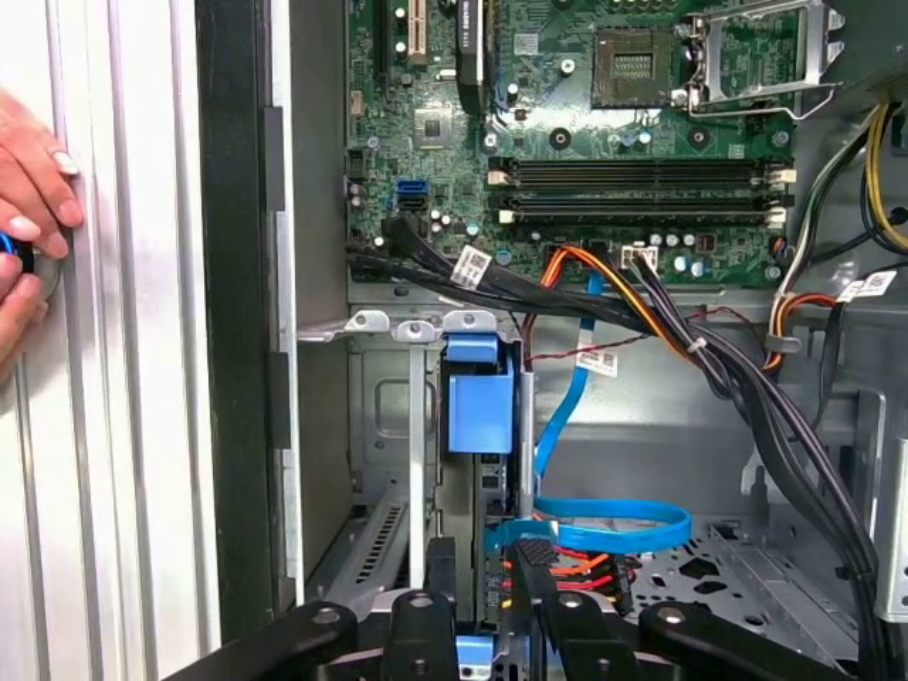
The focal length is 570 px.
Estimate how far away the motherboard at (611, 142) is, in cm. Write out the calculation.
Actual size ≈ 24.4 cm
Opposite edges: (348, 140), (791, 144)
Apparent size = √((791 - 348)² + (144 - 140)²) = 443 px
Distance = focal length · actual size / apparent size = 570 · 24.4 / 443 = 31.4 cm
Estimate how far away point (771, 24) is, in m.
0.296
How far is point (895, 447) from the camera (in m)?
0.177
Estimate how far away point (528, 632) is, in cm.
12.2
